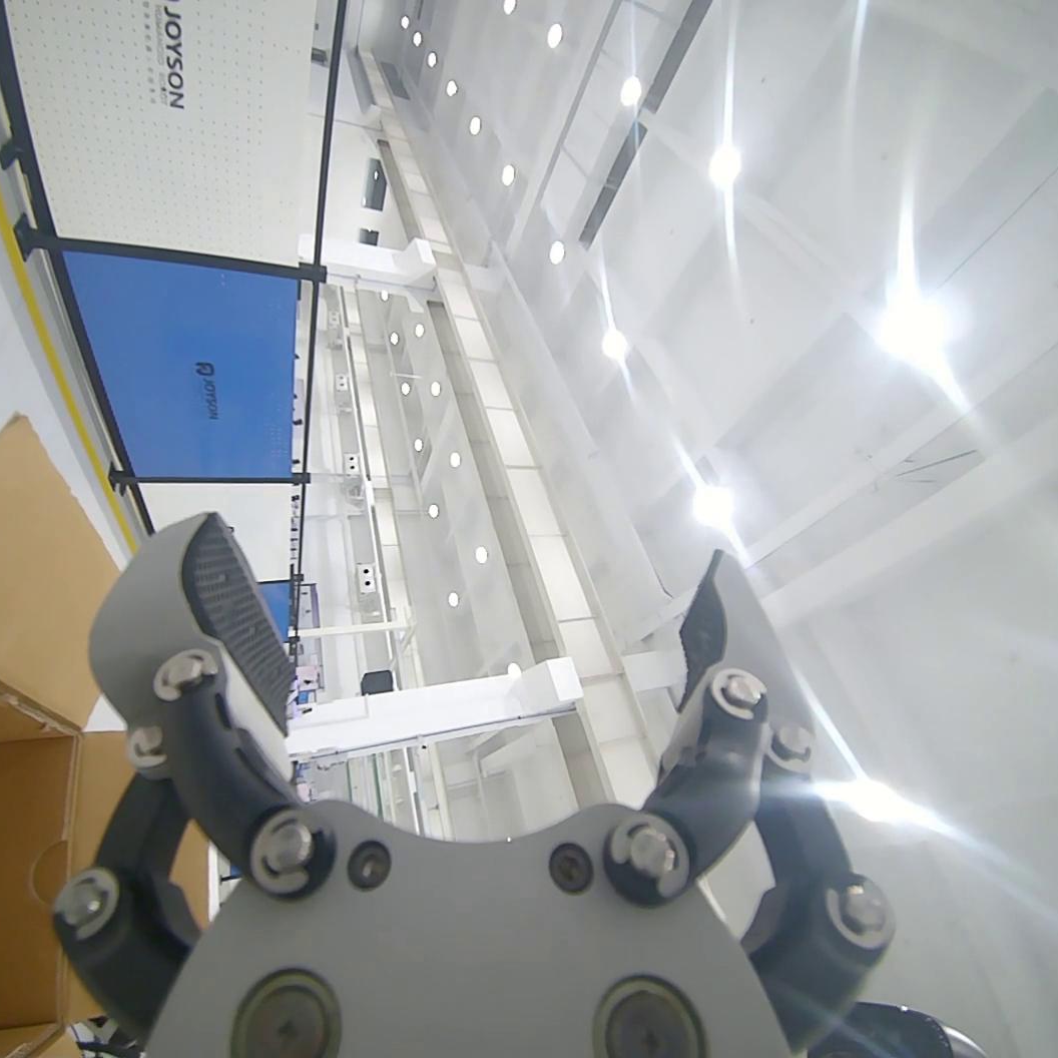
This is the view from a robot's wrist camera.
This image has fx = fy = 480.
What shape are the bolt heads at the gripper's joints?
Round
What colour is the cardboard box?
The cardboard box is brown.
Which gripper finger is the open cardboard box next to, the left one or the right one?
The left one
Which lies at the greater depth: the blue panel seen at (x=187, y=389) or the white perforated panel seen at (x=166, y=129)?
blue panel
Is the blue panel seen at (x=187, y=389) small enough across to fit a 1.6 metres opening?
Yes
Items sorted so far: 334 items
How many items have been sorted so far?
So far, 334 items have been sorted.
